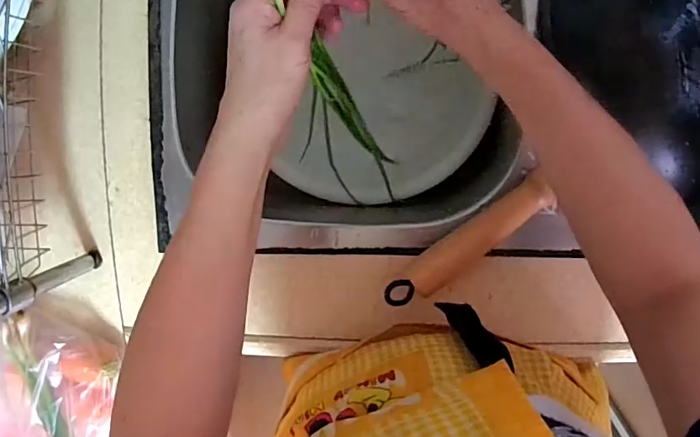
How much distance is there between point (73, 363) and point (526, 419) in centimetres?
47.0

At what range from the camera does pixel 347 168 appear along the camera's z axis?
0.542m

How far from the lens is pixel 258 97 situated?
0.950 ft

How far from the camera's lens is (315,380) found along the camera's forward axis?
16.16 inches

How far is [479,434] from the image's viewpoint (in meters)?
0.207

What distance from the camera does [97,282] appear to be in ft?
1.670

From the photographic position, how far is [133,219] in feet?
1.635

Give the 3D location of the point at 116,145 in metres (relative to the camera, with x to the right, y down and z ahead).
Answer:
(-0.235, -0.078, 0.487)

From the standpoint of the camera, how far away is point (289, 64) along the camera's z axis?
0.958 feet

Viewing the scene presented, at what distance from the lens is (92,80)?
1.566 feet

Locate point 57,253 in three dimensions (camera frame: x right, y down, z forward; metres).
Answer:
(-0.320, 0.033, 0.504)

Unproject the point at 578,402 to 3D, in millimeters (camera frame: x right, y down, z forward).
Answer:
(182, 140, 361)

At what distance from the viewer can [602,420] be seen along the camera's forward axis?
14.72 inches
